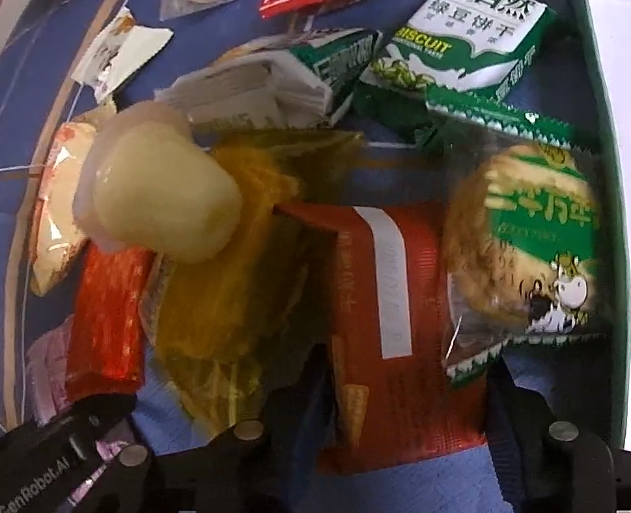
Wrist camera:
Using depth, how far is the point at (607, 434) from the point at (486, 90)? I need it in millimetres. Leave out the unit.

123

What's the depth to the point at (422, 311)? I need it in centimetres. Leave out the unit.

10

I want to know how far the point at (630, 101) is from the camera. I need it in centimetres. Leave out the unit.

11

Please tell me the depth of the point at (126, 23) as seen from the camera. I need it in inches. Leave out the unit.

9

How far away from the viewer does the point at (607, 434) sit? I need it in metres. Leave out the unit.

0.10

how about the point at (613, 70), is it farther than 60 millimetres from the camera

yes

